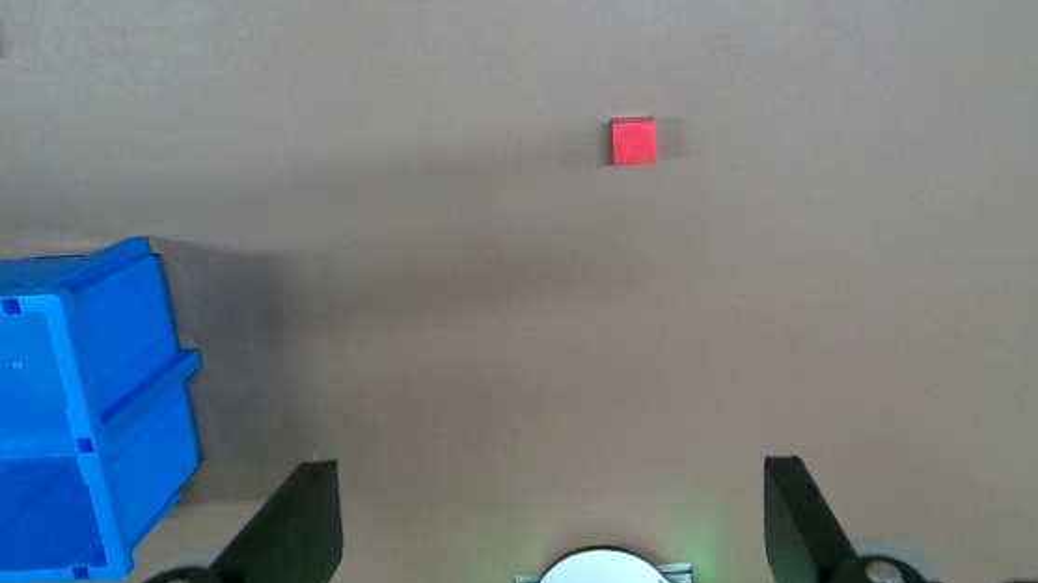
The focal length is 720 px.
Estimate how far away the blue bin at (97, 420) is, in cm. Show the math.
True size ≈ 26.7 cm
Edge pixels: (99, 252), (99, 580)
Apparent size = 580 - 252 = 328 px
Depth = focal length · true size / apparent size = 720 · 26.7 / 328 = 58.6 cm
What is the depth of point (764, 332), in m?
0.679
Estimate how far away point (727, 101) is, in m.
0.625
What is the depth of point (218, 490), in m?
0.737
